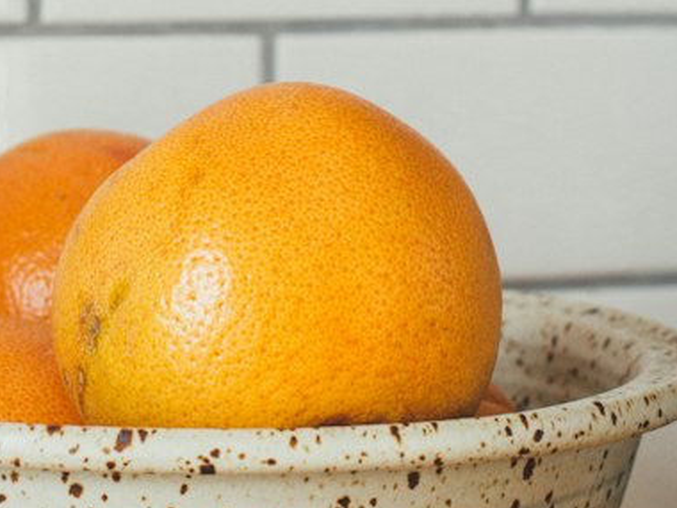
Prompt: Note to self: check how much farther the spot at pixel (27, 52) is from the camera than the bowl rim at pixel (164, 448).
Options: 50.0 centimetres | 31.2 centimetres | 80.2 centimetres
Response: 31.2 centimetres

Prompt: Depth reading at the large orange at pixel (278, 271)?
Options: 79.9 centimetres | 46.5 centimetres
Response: 79.9 centimetres

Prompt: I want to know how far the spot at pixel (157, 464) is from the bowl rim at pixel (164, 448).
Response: 0.4 centimetres.

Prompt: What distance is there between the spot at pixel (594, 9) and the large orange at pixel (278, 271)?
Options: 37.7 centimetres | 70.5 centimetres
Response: 37.7 centimetres

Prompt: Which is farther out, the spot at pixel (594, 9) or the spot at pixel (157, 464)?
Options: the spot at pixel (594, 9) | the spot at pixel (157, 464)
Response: the spot at pixel (594, 9)

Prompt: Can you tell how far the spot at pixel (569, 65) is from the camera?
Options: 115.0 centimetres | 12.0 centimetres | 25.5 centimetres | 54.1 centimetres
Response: 115.0 centimetres

